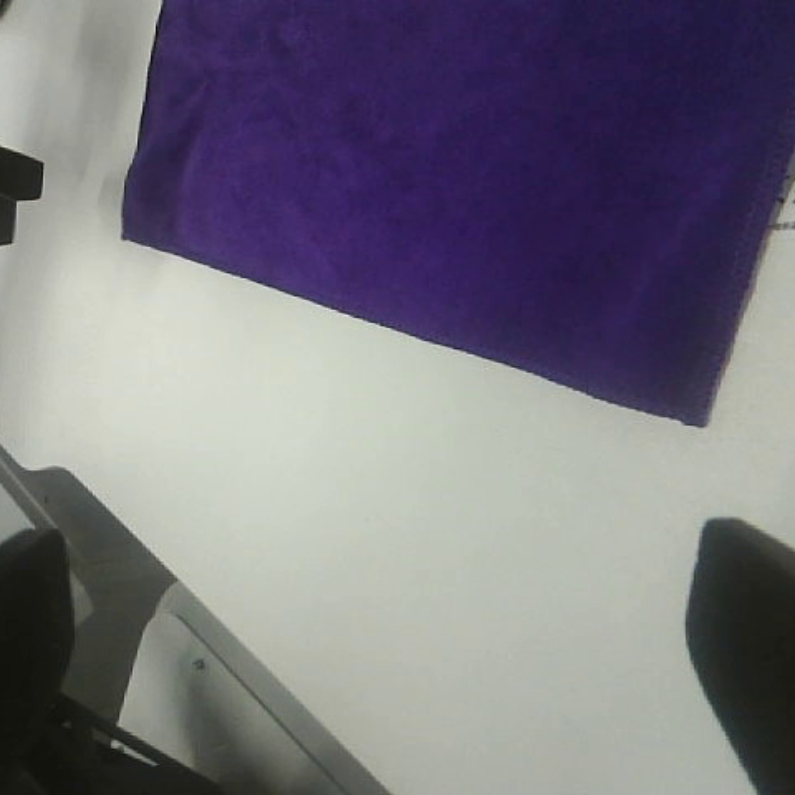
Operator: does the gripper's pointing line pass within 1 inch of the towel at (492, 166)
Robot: no
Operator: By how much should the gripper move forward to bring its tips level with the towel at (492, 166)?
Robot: Around 7 inches forward.
